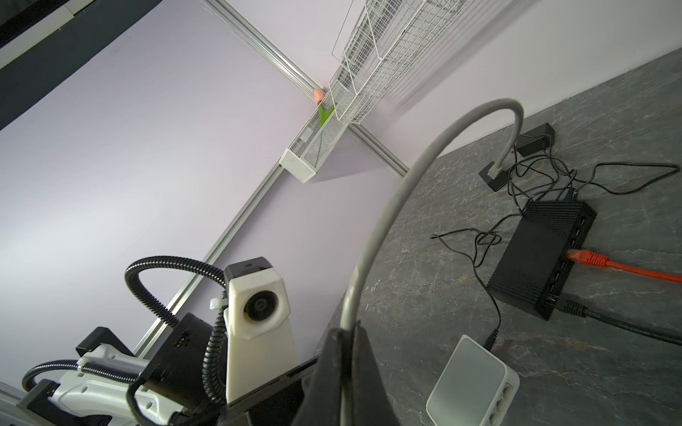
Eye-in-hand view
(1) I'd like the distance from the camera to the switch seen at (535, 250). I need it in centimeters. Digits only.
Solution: 30.2
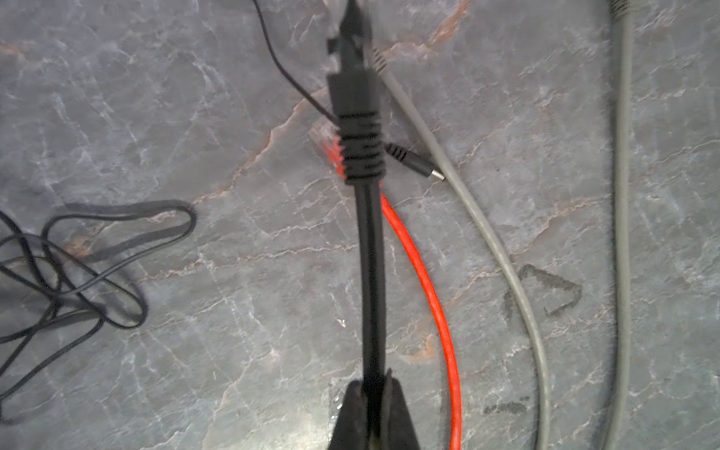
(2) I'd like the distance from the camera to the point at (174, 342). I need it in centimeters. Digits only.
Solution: 17.2
